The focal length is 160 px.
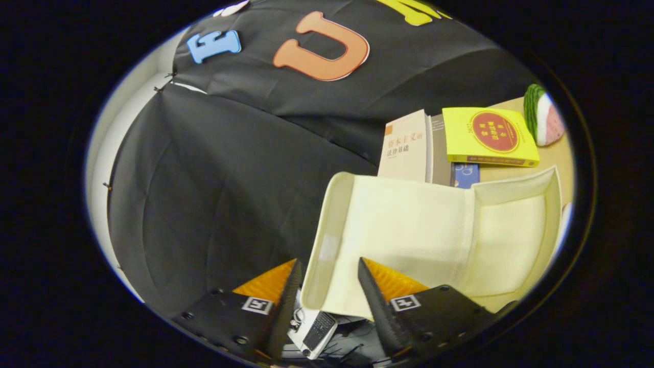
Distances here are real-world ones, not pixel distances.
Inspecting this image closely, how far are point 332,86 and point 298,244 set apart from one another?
0.77 m

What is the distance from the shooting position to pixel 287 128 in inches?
27.35

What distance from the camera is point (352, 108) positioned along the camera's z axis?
0.58 m

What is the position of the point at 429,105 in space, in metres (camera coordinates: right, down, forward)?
(0.351, -0.340, 0.440)

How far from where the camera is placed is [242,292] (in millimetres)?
74

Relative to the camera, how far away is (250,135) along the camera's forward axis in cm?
63.5

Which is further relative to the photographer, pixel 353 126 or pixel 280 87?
pixel 353 126

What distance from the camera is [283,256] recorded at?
0.68 metres

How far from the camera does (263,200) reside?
657 mm

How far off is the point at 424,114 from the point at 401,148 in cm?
15.2

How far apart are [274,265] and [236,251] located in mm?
190

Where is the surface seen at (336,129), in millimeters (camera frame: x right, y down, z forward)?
(21, -311, 722)

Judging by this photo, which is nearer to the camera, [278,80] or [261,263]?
[278,80]

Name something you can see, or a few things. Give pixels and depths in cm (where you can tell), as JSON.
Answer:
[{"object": "yellow book", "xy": [488, 135]}, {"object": "toy watermelon slice", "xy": [542, 115]}, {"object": "cream fabric storage box", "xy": [511, 230]}, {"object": "beige book", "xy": [406, 148], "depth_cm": 42.3}, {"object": "black cloth wall", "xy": [214, 194], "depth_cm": 57.4}, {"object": "wooden table", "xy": [559, 153]}]

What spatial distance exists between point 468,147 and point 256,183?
74.0 centimetres

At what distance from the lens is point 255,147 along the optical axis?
25.41 inches

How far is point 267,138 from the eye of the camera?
66.4 cm

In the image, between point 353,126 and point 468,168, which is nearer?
point 468,168
